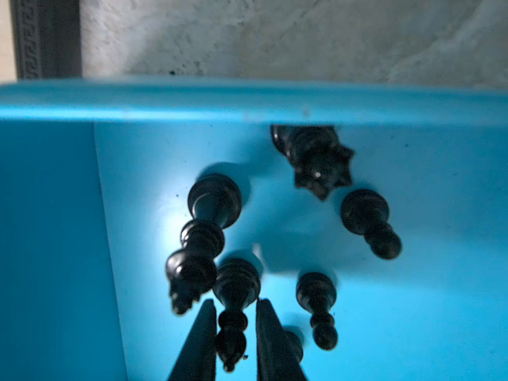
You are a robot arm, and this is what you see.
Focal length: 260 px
Which way must the black pawn located at x=365, y=210 move to be centred horizontally in the photo, right or left? Left.
For the blue tray located at x=41, y=181 to end up at the black pawn located at x=365, y=210, does it shift right or left? Right.
